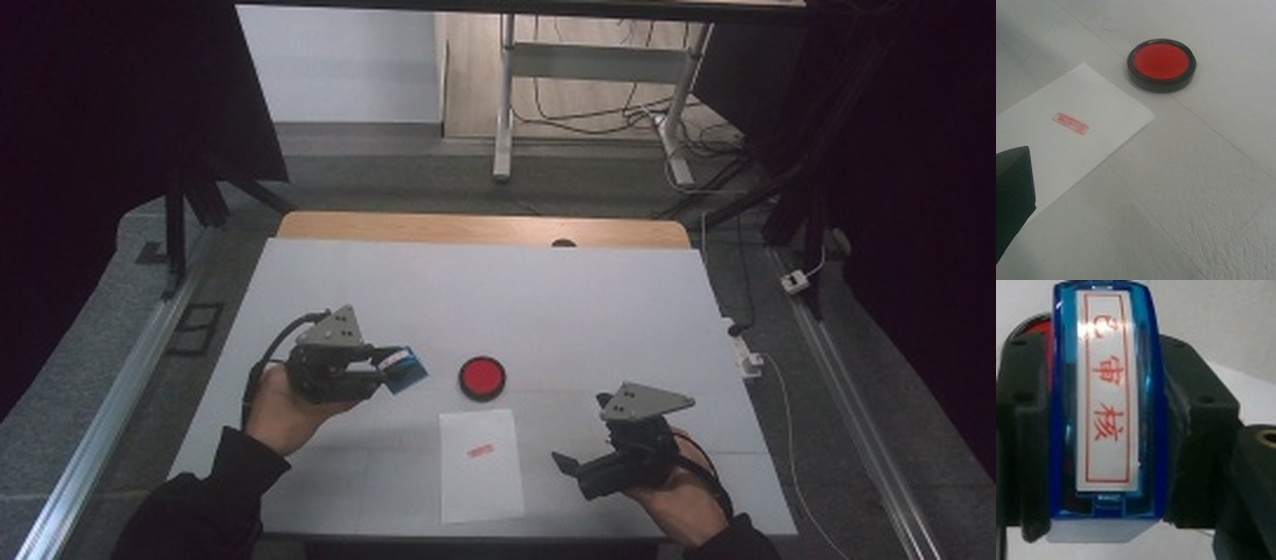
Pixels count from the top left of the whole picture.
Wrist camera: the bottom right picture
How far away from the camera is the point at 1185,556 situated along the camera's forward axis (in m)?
0.223

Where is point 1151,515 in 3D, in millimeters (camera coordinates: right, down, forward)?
(3, 20, 97)

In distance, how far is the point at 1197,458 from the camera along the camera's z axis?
0.092 m

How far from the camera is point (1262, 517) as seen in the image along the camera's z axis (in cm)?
7.3

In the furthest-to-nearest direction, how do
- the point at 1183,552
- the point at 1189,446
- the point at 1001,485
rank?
the point at 1183,552 → the point at 1189,446 → the point at 1001,485

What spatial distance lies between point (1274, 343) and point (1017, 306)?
16.8 cm

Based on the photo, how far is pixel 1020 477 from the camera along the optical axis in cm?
8.8

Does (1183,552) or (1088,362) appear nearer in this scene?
(1088,362)

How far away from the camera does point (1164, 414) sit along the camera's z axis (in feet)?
0.324

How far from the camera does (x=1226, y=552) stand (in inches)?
3.43

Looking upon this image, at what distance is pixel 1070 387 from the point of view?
96 mm

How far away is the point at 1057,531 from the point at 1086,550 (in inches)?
4.66

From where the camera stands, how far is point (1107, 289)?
0.350 feet

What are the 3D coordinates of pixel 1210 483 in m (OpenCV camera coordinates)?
(0.014, 0.013, 0.094)

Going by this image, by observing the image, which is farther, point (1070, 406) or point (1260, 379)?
point (1260, 379)

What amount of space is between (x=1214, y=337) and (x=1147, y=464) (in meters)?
0.219

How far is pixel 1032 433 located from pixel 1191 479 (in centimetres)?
3.3
